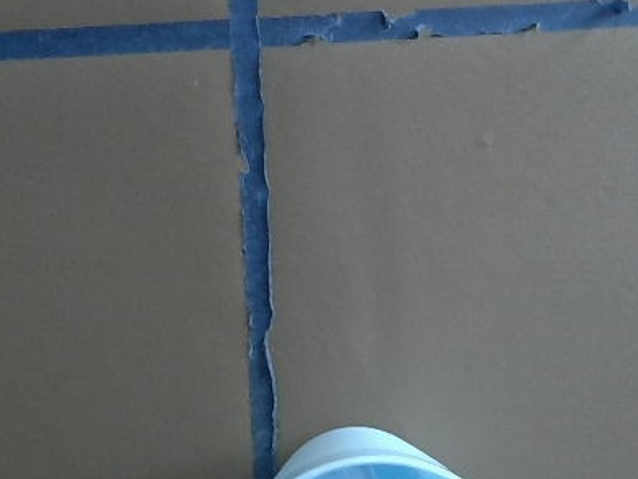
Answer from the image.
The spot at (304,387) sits 10.1 inches from the camera.
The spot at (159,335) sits 10.1 inches from the camera.
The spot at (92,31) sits 10.2 inches from the camera.
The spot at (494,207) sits 10.2 inches from the camera.
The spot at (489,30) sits 10.2 inches from the camera.
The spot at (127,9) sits 10.2 inches from the camera.
